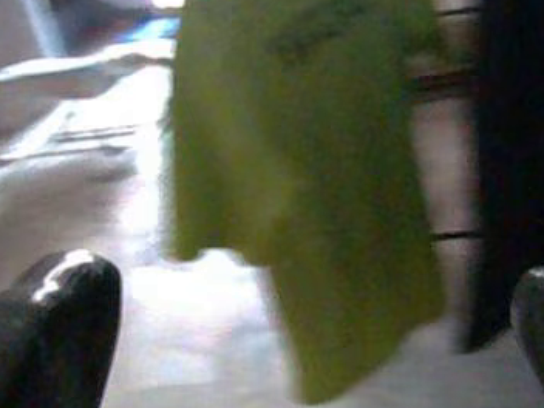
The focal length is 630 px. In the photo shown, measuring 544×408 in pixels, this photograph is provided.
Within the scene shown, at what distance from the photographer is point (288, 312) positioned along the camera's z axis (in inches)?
30.73

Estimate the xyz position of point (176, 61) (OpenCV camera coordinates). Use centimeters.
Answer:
(-8.3, -12.4, 55.9)

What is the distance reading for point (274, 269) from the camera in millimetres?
721

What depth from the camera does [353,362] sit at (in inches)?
33.86

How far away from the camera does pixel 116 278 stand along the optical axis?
101 mm

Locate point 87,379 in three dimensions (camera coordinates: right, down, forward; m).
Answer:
(-0.025, 0.024, 0.083)

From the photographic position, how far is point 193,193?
0.608 meters

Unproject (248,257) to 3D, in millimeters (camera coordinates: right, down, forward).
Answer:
(-25, 57, 665)

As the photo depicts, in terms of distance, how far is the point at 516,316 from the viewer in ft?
0.332

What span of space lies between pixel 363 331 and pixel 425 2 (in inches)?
17.46

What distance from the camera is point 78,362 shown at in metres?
0.079

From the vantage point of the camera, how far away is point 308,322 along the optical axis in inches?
30.99

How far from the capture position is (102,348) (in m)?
0.090
